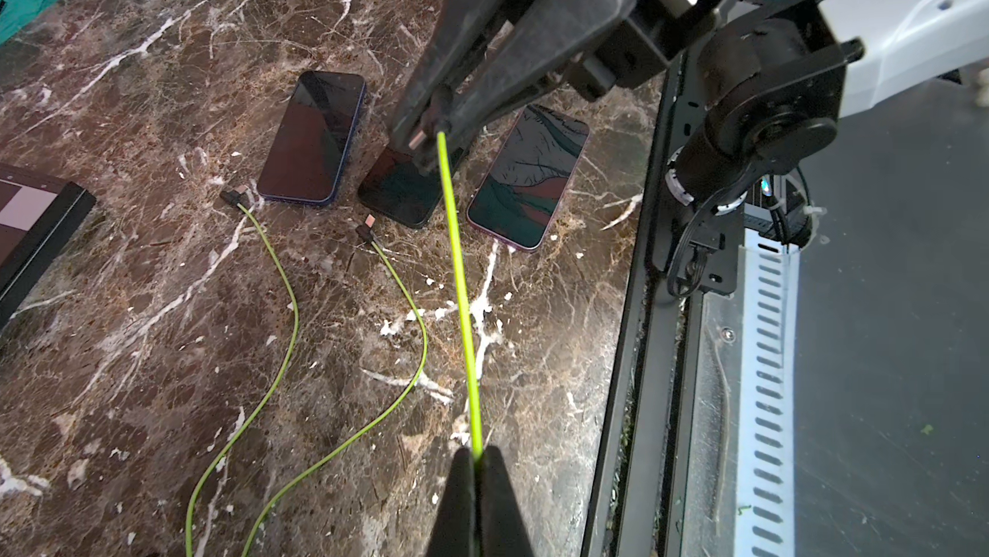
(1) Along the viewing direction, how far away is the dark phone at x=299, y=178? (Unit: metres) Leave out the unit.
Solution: 0.35
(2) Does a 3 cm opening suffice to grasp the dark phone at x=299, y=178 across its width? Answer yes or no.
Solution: no
